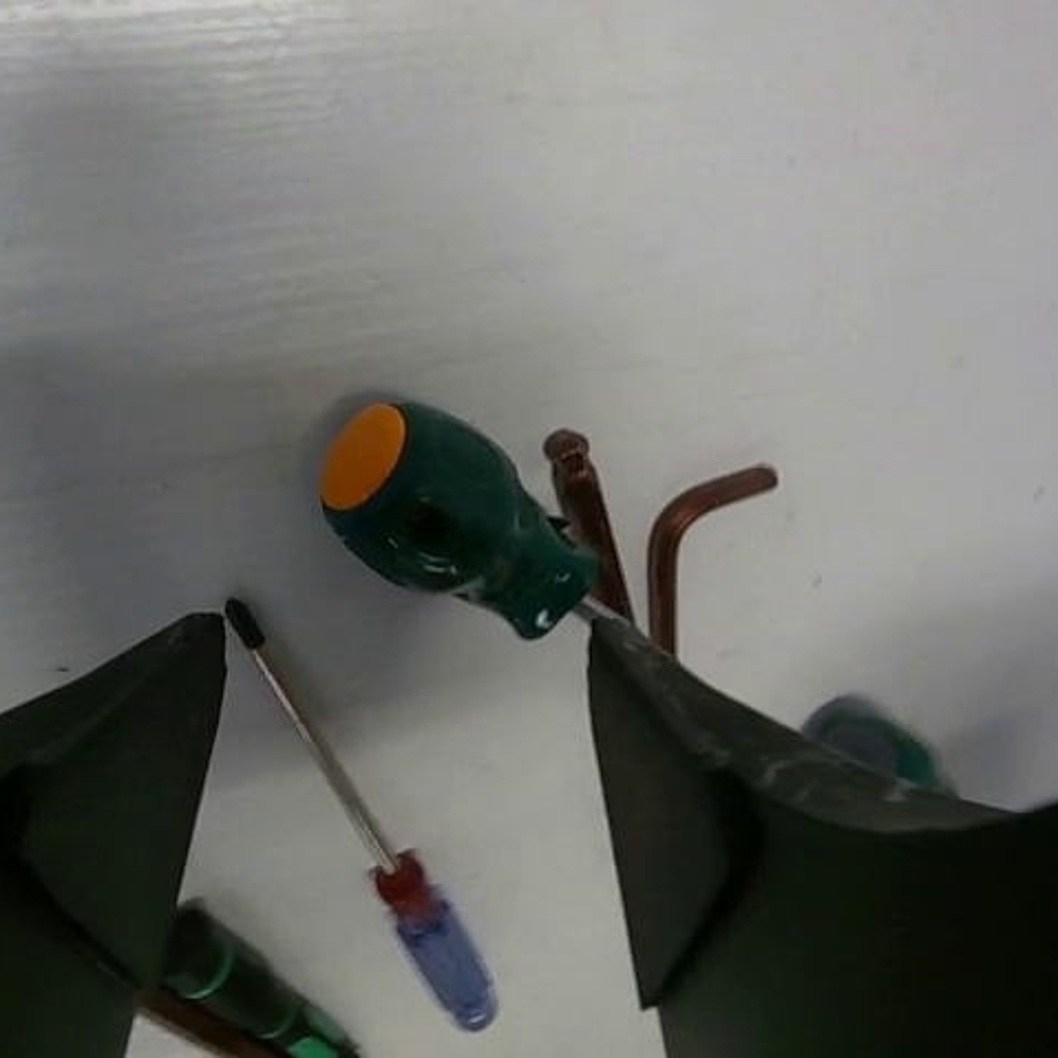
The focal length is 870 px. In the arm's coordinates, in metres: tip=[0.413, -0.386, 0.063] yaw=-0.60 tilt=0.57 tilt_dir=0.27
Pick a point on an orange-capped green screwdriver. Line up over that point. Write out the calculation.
Orange-capped green screwdriver: pixel (431, 517)
Spot straight below the gripper: (362, 576)
Gap right in the image ≈ 0.011 m
Gap up in the image ≈ 0.015 m
Image right, in the arm's axes = (cos(yaw), sin(yaw)) = (cos(-0.60), sin(-0.60)) = (0.825, -0.565)
Image up, in the arm's axes = (-sin(yaw), cos(yaw)) = (0.565, 0.825)
Move = gap right × image right + gap up × image up = 0.011 × (0.825, -0.565) + 0.015 × (0.565, 0.825) = (0.018, 0.006) m
Goal = tip + move = (0.413, -0.386) + (0.018, 0.006) = (0.431, -0.380) m
Length of the move = √(0.018² + 0.006²) = 0.019 m
Lined up already (within 0.02 m)? 0.019 < 0.02, so yes
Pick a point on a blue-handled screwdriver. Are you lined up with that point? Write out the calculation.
Blue-handled screwdriver: pixel (445, 970)
Spot straight below the gripper: (362, 576)
Gap right in the image ≈ 0.024 m
Gap up in the image ≈ -0.143 m
Image right, in the arm's axes = (cos(yaw), sin(yaw)) = (cos(-0.60), sin(-0.60)) = (0.825, -0.565)
Image up, in the arm's axes = (-sin(yaw), cos(yaw)) = (0.565, 0.825)
Move = gap right × image right + gap up × image up = 0.024 × (0.825, -0.565) + (-0.143) × (0.565, 0.825) = (-0.061, -0.132) m
Goal = tip + move = (0.413, -0.386) + (-0.061, -0.132) = (0.352, -0.518) m
Length of the move = √((-0.061)² + (-0.132)²) = 0.145 m
Lined up (within 0.02 m)? 0.145 ≥ 0.02, so no
